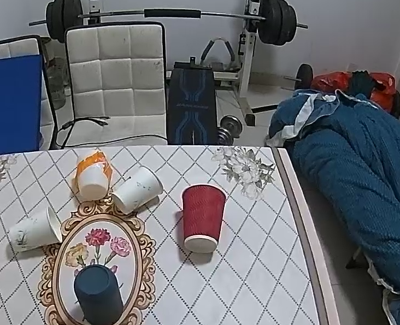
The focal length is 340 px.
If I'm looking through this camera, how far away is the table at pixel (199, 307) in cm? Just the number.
56.9
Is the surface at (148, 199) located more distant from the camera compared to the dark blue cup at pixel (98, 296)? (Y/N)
Y
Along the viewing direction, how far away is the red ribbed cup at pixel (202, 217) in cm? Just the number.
63.9
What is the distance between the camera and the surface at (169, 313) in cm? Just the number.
55.6
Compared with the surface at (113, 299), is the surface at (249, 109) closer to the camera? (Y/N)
N
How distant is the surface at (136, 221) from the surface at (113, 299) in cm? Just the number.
21.6
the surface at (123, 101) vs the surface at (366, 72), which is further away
surface at (366, 72)
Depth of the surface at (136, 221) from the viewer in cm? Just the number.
69.3
